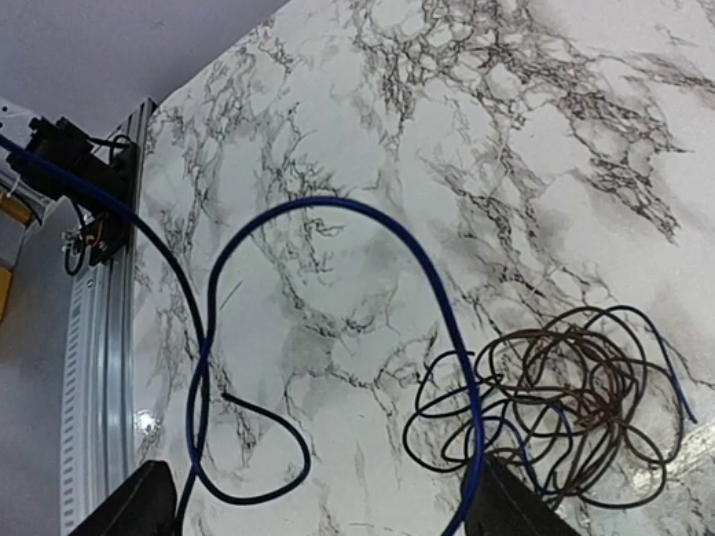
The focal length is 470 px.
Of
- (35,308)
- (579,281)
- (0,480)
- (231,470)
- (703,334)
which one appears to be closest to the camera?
(703,334)

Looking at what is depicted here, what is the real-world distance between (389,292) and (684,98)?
0.216 metres

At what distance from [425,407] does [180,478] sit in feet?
0.592

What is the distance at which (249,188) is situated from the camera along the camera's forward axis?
1.307 feet

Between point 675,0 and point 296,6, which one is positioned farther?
point 296,6

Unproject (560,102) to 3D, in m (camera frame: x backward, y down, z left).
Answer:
(-0.272, -0.103, -0.131)

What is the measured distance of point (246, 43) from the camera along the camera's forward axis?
56.6 centimetres

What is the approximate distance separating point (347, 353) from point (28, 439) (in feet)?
1.373

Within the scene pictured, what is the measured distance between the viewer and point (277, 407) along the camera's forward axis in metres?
0.278

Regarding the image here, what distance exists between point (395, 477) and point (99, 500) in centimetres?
26.5

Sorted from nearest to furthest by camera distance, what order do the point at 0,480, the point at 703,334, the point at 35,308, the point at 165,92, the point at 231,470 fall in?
the point at 703,334 < the point at 231,470 < the point at 0,480 < the point at 35,308 < the point at 165,92

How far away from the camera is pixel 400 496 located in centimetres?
21.6

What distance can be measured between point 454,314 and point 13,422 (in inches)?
21.64

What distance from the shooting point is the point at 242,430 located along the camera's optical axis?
0.928 feet

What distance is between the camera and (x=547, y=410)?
0.660 feet

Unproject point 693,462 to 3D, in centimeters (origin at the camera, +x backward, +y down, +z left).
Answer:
(-15.5, 8.2, -14.3)

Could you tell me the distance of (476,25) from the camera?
0.346 metres

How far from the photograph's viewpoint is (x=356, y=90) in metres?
0.385

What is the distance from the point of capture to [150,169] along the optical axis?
21.02 inches

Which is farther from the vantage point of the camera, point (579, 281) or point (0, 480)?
point (0, 480)

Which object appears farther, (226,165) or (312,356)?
(226,165)

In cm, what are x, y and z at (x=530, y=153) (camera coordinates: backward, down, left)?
(-26.8, -6.8, -10.5)

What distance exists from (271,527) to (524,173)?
25.0 centimetres
